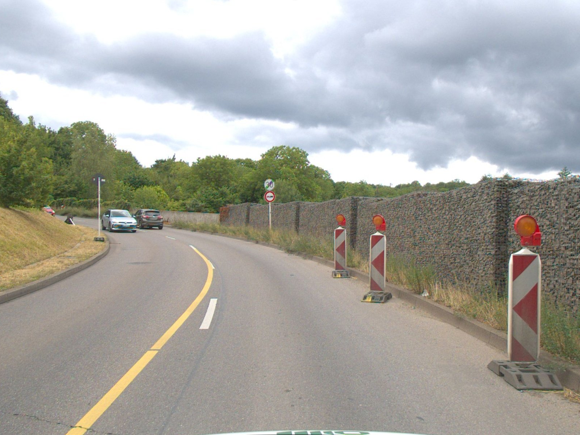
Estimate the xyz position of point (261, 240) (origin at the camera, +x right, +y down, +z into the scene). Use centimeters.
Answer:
(-146, 114, 3037)

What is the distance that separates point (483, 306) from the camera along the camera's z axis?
350 inches

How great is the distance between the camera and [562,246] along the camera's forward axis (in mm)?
7855

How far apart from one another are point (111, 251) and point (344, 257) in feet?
43.1

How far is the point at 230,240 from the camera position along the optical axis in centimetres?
3371

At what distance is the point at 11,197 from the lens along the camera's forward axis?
23734 millimetres

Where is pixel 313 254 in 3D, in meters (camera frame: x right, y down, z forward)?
(0.82, 1.23, 20.48)

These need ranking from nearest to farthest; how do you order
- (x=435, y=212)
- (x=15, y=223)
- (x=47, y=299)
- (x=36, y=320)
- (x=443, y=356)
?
(x=443, y=356) → (x=36, y=320) → (x=47, y=299) → (x=435, y=212) → (x=15, y=223)

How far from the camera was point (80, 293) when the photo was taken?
38.6 ft

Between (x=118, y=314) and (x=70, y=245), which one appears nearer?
(x=118, y=314)

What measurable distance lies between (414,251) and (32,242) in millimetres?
12936

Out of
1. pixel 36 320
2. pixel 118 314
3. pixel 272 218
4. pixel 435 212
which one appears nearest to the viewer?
pixel 36 320

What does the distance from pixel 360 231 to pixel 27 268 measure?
10.1m

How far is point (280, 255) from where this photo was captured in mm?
22844

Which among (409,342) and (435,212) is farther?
(435,212)

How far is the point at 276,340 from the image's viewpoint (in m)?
7.38

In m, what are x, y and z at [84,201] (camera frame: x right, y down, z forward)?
(-24.29, -1.84, 69.25)

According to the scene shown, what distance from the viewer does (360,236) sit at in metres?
19.2

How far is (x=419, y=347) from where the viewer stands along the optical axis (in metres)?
7.02

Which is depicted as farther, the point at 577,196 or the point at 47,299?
the point at 47,299

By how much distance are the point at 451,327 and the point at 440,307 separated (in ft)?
3.14

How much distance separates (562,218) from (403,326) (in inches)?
102

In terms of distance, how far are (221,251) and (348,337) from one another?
1745cm
